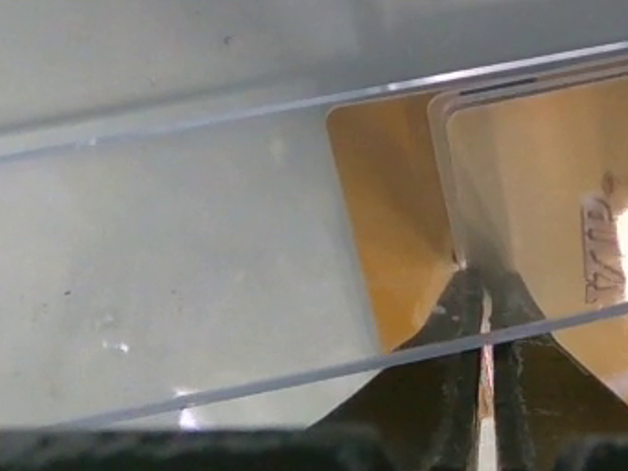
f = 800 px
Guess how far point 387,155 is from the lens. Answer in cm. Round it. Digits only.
14
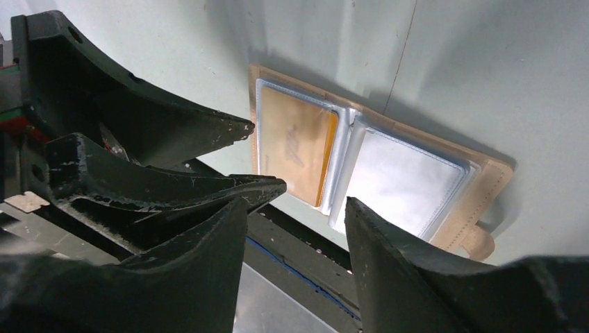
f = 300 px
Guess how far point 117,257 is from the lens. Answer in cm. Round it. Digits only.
13
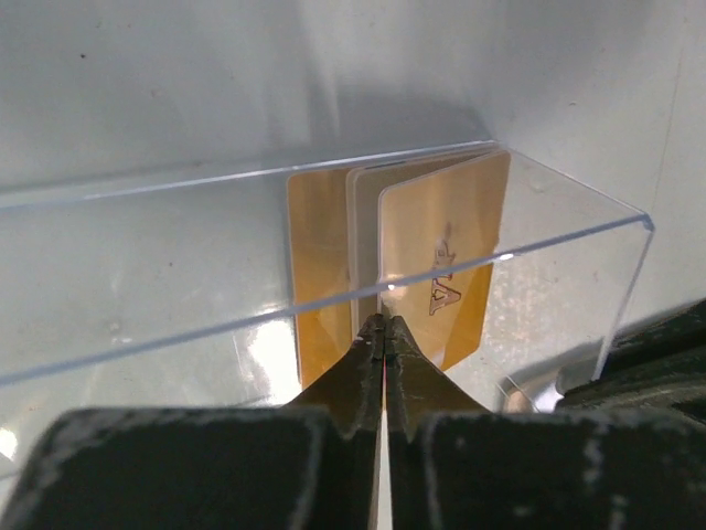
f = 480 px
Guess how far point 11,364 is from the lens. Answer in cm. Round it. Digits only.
14
